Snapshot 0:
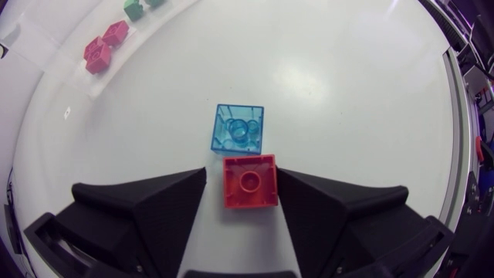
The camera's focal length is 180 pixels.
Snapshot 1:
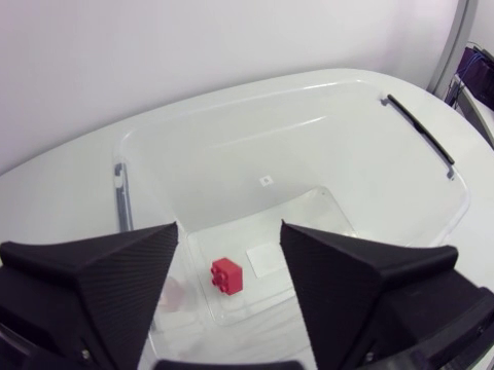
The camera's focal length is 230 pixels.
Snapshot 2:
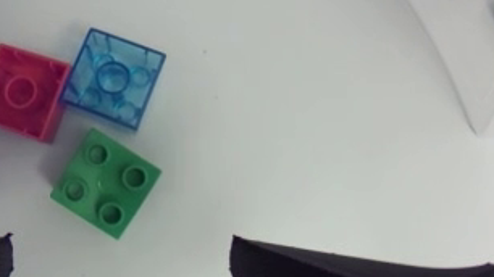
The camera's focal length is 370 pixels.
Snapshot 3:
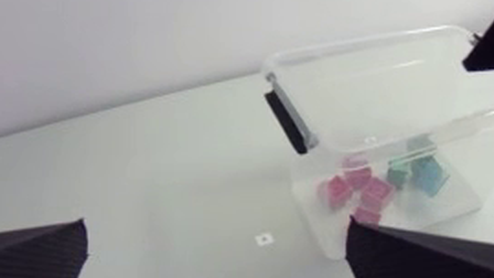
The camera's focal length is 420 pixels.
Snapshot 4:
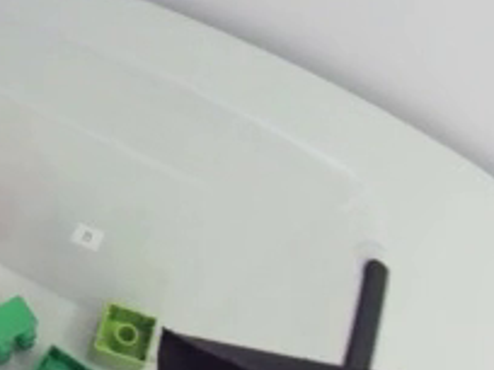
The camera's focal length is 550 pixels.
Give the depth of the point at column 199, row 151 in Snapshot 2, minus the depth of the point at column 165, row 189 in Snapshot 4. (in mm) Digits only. -83
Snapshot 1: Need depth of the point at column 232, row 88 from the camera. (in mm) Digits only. 509
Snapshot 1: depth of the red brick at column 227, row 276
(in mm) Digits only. 241
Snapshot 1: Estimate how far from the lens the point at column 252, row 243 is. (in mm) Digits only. 305
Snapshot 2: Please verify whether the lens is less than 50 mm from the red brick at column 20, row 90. nope
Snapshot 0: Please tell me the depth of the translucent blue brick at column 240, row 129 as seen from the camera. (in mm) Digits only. 115
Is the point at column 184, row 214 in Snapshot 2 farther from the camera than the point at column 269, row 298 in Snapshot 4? nope
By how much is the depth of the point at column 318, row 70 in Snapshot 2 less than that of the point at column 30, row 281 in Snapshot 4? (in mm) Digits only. 138
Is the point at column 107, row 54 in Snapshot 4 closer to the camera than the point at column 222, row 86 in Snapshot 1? yep
